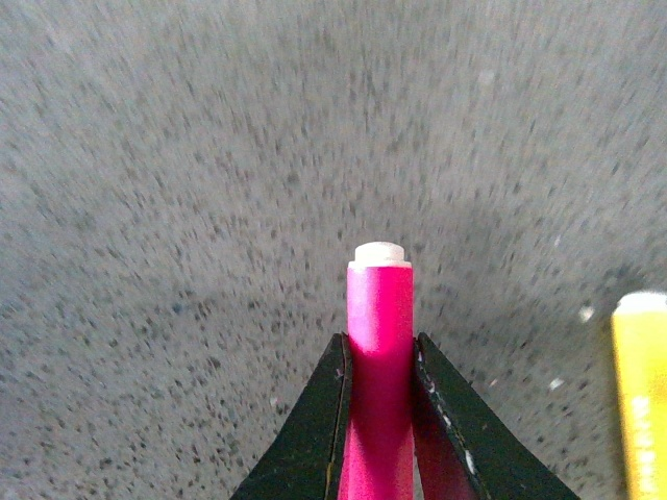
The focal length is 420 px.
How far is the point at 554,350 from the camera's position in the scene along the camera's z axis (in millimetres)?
119

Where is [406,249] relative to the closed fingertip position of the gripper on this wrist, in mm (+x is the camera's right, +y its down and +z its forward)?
(16, -24, 34)

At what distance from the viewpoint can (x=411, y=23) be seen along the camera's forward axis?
6.16 inches

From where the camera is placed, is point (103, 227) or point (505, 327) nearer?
point (505, 327)

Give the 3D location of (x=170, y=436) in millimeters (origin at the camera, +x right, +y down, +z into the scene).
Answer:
(-52, 58, 130)

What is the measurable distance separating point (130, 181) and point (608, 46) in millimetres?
178

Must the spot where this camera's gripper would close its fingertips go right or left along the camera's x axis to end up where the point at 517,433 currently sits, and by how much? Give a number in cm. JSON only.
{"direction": "right", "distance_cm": 4.4}

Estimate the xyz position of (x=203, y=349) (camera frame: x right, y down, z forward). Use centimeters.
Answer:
(-4.3, 3.1, 13.6)

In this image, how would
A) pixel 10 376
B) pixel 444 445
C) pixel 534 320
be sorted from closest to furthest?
pixel 444 445
pixel 534 320
pixel 10 376

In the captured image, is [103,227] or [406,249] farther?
[103,227]

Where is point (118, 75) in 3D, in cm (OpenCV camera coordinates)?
(-9.1, -7.6, 17.4)

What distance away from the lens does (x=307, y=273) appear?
137mm

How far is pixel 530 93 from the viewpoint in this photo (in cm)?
14.2

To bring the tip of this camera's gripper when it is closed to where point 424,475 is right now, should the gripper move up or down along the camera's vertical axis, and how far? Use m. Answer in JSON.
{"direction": "down", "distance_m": 0.018}

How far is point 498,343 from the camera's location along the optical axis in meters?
0.123

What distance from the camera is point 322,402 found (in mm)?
74

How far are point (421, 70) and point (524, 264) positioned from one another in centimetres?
7.9

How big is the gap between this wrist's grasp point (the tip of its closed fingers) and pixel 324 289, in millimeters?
38

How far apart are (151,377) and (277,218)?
68 mm

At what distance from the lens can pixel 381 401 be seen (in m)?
0.086

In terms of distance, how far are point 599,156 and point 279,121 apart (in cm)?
11.0

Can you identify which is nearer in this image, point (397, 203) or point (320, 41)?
point (397, 203)

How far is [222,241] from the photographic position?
14.5 cm

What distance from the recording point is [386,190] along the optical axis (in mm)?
141

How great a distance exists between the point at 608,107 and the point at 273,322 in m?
0.131

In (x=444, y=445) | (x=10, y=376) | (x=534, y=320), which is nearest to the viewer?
(x=444, y=445)

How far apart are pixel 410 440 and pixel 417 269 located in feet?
0.191
